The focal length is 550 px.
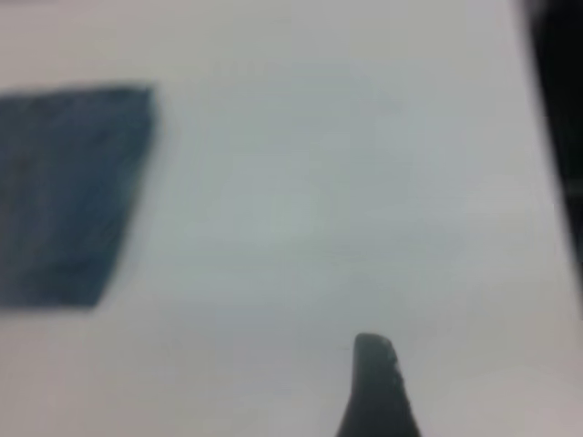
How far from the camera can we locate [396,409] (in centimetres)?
9.3

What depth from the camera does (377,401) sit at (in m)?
0.095

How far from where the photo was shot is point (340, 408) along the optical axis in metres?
0.324
